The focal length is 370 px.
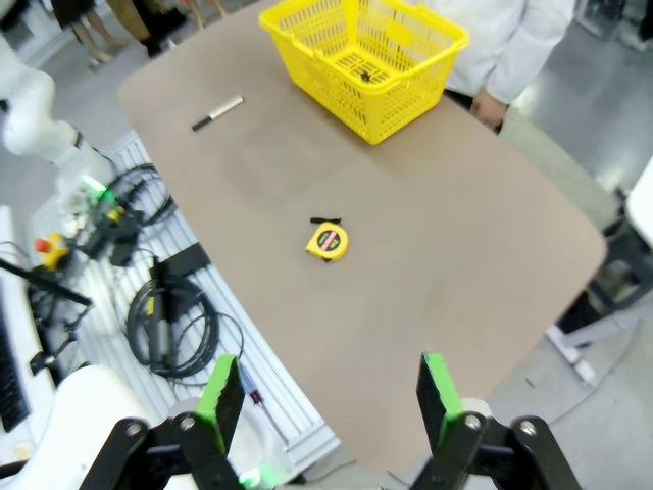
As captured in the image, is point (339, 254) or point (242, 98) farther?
point (242, 98)

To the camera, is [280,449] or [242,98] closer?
[280,449]

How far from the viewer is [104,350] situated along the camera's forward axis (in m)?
0.867

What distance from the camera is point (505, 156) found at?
619mm

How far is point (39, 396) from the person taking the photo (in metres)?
0.865

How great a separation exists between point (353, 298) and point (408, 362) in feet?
0.447

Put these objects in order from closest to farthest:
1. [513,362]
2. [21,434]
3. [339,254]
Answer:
[513,362], [339,254], [21,434]

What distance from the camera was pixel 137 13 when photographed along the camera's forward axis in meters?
2.217

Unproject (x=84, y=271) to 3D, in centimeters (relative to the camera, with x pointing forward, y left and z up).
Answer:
(99.3, 72.8, -4.4)

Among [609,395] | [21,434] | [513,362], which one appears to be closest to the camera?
[513,362]

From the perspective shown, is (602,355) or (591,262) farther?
(602,355)

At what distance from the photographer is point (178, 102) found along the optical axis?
920 mm

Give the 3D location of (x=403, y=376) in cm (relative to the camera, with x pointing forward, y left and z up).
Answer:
(53.1, -12.5, -17.9)

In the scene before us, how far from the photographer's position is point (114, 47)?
2735 mm

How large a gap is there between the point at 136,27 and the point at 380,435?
3.231 m

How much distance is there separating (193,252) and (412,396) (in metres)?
0.609

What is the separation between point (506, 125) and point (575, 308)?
974 mm

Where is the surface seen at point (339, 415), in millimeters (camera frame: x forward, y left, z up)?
(532, -29, -242)

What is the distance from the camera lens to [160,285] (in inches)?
34.34

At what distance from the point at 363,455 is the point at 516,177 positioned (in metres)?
0.536

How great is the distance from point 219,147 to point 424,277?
21.00 inches

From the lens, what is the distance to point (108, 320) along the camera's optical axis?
0.898 m

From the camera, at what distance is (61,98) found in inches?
107.04
